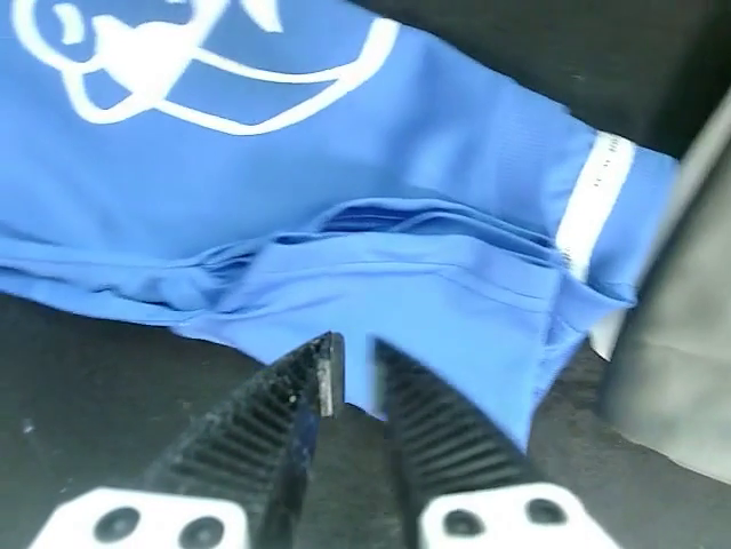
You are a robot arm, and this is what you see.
In camera coordinates, the spot at pixel [278, 428] has a depth of 9.9 cm.
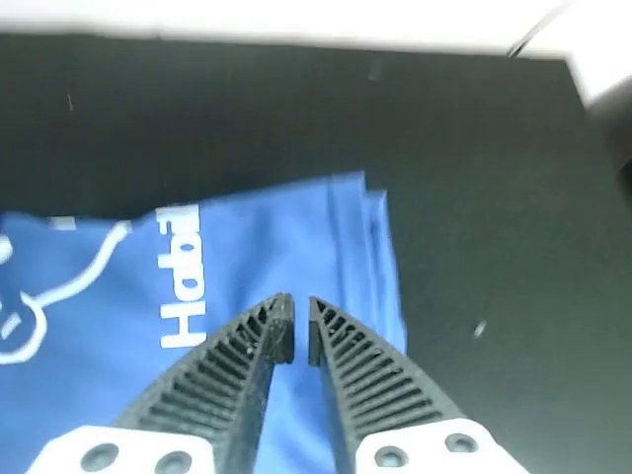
In camera coordinates, the spot at pixel [17, 225] has a depth of 24.4 cm.
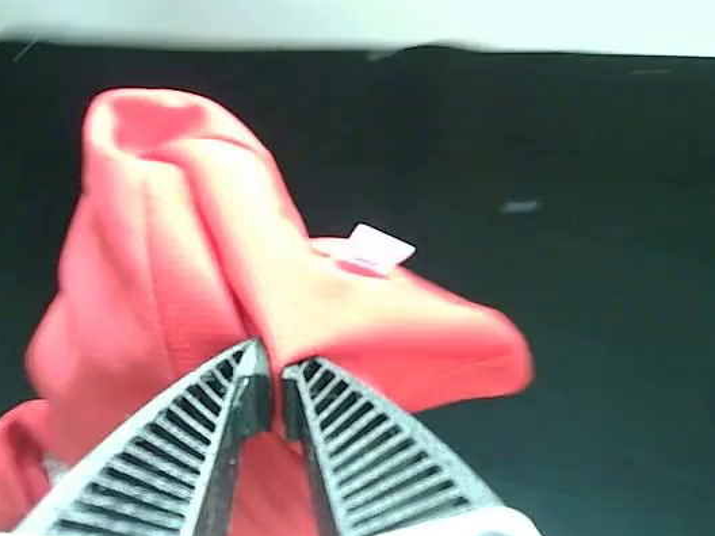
In camera coordinates, the spot at pixel [687, 154] has a depth of 46.7 cm.
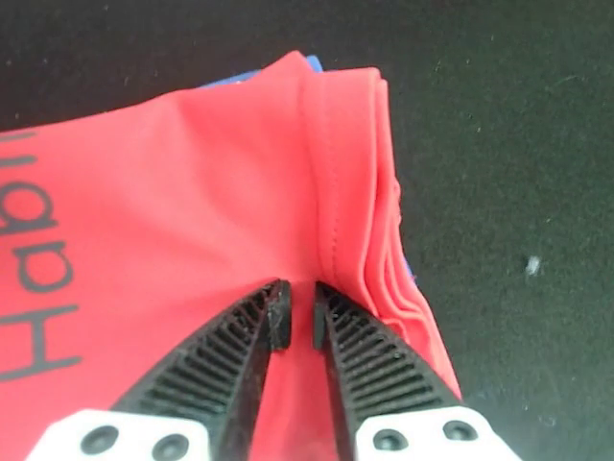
In camera coordinates, the spot at pixel [547, 100] has a depth of 21.7 cm.
